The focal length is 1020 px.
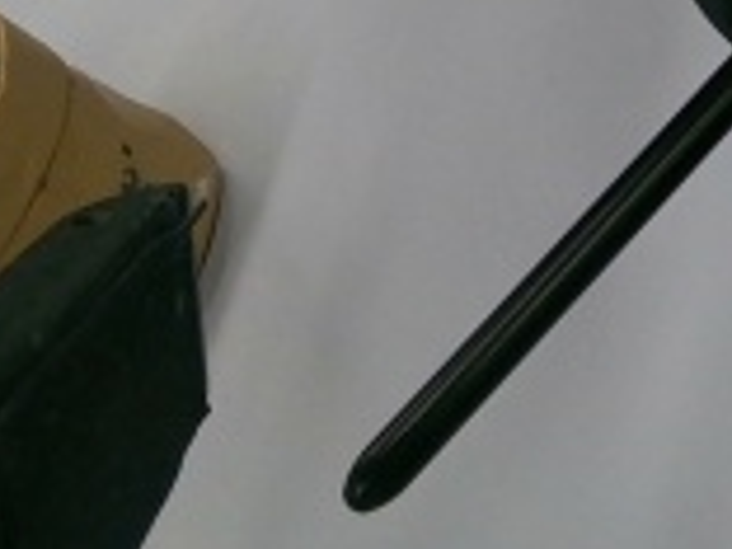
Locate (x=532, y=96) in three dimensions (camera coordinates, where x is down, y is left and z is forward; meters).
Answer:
(-0.045, -0.042, 0.249)

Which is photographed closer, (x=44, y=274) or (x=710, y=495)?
(x=44, y=274)

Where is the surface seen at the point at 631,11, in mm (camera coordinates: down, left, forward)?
(-64, -65, 240)

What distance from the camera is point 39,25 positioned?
1.311 ft

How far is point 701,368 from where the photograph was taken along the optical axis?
201 millimetres

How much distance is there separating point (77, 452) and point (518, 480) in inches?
5.86

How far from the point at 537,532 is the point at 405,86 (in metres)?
0.125

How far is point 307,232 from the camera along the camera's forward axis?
27.7 centimetres

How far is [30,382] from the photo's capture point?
7.4cm

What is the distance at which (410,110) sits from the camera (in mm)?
272

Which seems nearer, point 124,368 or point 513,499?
point 124,368

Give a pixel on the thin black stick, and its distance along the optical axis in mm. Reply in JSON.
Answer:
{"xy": [556, 293], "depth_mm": 109}

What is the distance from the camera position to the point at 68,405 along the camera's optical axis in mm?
79

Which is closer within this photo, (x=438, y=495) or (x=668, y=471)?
(x=668, y=471)

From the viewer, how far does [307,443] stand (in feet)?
0.831

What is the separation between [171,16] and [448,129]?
5.36 inches

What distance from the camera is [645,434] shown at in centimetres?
20.3

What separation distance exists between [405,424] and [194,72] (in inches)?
9.71
